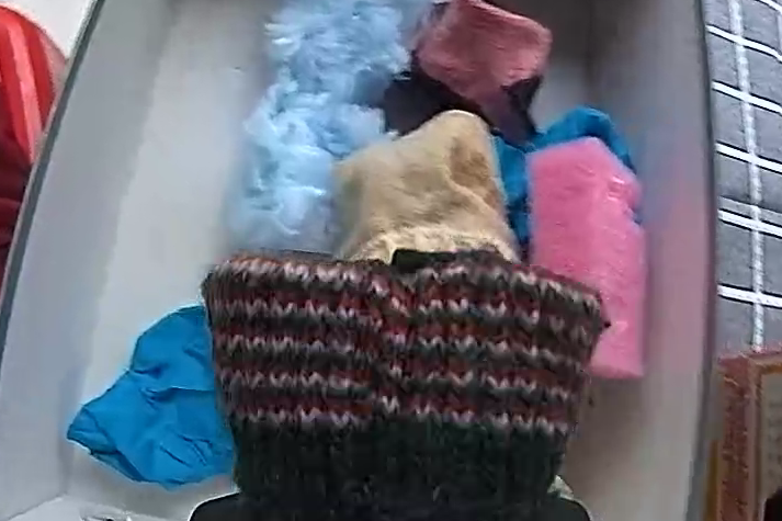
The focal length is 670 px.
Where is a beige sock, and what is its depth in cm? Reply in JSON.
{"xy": [419, 187], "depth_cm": 19.5}
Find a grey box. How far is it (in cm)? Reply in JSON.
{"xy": [693, 143], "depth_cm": 21.3}
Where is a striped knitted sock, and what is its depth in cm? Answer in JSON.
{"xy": [397, 406], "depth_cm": 7.3}
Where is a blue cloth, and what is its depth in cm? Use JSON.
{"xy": [156, 406], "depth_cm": 22.4}
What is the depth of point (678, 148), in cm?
22.3
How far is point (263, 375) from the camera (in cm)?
7.6
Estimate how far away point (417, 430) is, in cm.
7.3
